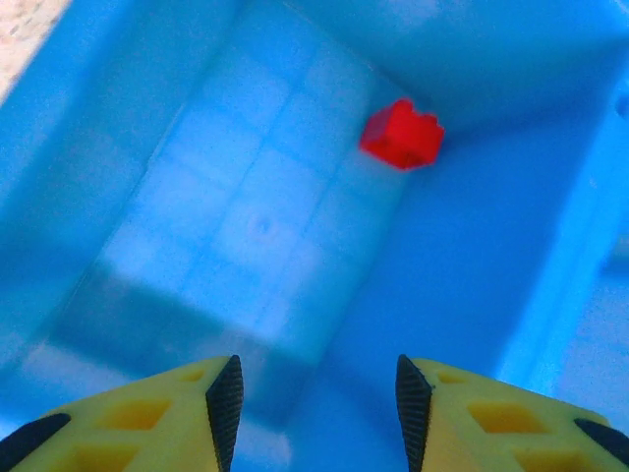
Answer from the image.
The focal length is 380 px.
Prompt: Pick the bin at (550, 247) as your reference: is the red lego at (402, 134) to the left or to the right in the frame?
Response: left

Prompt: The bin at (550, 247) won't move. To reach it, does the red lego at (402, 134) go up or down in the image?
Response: down

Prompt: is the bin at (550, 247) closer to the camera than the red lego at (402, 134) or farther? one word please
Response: closer

